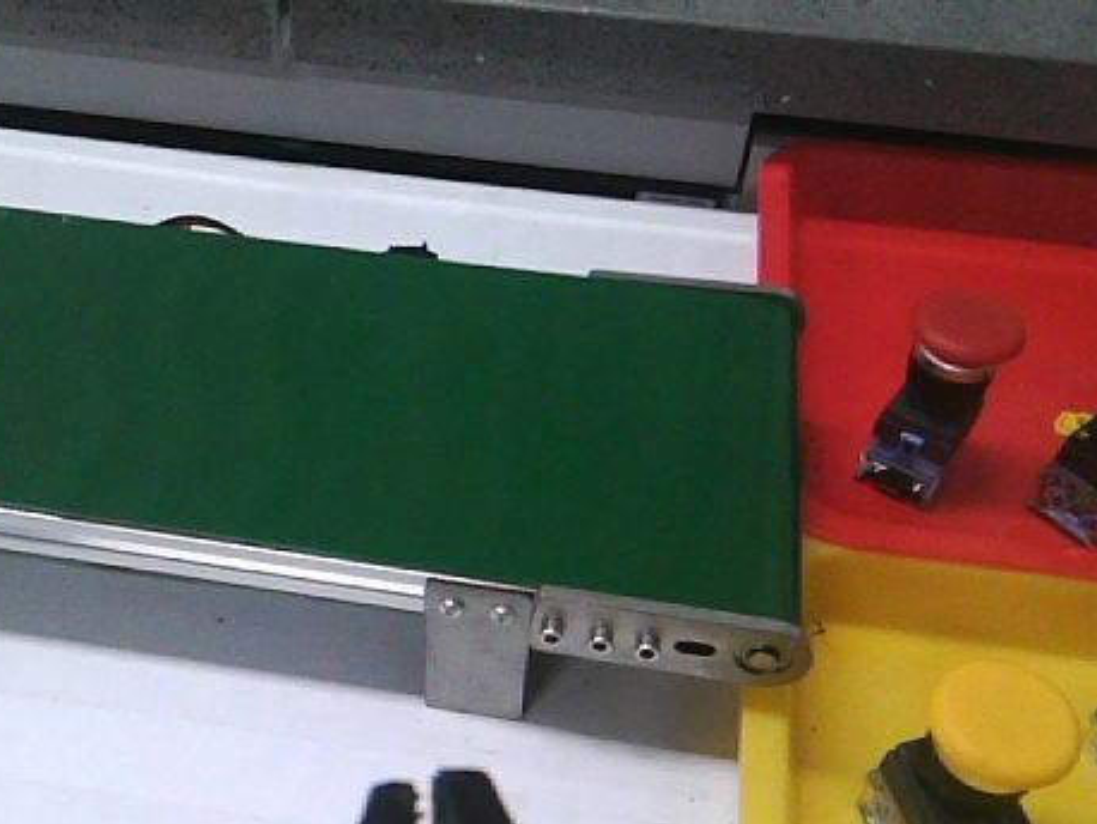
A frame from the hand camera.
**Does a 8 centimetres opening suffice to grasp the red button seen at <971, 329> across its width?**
yes

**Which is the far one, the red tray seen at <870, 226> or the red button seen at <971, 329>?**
the red tray

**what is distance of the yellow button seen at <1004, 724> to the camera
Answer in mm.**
310 millimetres

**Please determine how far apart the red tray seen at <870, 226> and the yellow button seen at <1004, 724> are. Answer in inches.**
13.2 inches

